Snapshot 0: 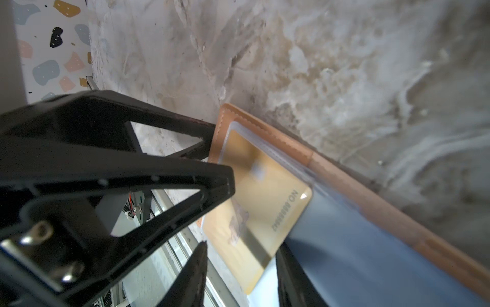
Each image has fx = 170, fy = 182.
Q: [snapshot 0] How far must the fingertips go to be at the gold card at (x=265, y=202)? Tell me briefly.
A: About 29 mm straight-line.
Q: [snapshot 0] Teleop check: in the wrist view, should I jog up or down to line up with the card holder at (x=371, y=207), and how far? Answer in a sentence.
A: That's 39 mm up, gripper frame.
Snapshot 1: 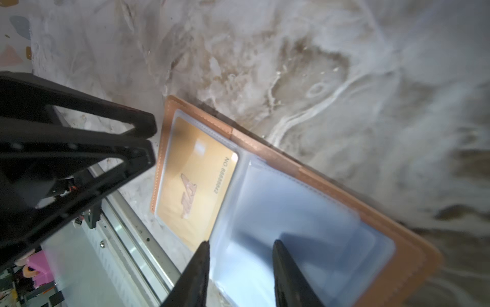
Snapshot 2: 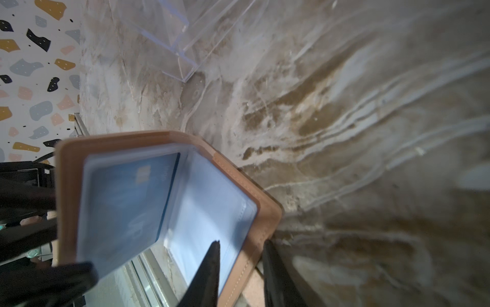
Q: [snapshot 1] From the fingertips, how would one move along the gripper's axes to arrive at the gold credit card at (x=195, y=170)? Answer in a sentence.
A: It's 30 mm left, 23 mm up and 40 mm forward.
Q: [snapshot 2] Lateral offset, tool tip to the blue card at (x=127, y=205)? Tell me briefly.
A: Estimate: 72 mm left.
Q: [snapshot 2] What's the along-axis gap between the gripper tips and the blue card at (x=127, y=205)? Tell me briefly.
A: The blue card at (x=127, y=205): 23 mm.
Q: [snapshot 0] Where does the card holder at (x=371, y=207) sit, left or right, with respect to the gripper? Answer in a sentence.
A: I'm going with right.
